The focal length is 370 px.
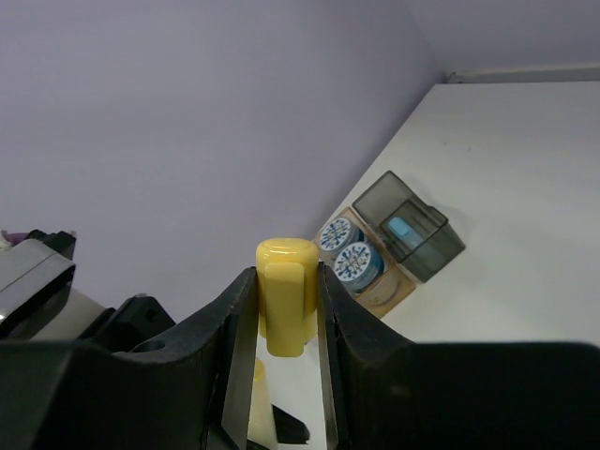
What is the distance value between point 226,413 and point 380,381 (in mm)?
49

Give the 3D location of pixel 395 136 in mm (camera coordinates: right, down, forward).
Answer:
(181, -178, 720)

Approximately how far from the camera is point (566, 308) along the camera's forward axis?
0.360 m

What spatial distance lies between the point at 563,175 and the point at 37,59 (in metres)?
0.666

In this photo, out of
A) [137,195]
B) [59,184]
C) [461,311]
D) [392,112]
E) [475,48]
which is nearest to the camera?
[461,311]

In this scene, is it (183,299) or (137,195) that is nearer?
(137,195)

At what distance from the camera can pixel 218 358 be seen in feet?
0.250

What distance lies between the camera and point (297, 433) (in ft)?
0.664

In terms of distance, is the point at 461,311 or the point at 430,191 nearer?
the point at 461,311

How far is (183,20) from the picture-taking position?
0.524 meters

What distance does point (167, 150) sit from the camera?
0.569 meters

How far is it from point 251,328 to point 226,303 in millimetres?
16

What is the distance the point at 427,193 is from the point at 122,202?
0.471m

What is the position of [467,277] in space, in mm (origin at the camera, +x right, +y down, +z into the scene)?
(202, 60, 450)

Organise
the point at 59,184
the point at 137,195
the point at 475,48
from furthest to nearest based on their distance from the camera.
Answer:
1. the point at 475,48
2. the point at 137,195
3. the point at 59,184

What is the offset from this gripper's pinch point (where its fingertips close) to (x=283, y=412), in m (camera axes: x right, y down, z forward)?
(-0.005, 0.084, 0.056)

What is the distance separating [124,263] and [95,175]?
14.7 centimetres

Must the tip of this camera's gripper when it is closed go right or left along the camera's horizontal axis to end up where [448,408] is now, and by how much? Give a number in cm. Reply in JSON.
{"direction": "right", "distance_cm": 1.7}

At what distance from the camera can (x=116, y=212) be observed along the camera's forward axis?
56.4 cm

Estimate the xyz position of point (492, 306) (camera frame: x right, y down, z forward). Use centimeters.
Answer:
(21.2, 8.7, 40.9)

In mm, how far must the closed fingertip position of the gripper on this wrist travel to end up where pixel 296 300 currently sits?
16

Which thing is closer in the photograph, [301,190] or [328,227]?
[328,227]

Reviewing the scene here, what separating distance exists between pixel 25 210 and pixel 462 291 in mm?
590

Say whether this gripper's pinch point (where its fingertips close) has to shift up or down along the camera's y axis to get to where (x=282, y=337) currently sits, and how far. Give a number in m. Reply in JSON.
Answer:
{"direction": "down", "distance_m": 0.023}

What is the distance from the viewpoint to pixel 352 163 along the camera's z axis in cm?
72.6

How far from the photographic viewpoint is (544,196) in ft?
1.454

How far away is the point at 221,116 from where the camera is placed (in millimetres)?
589
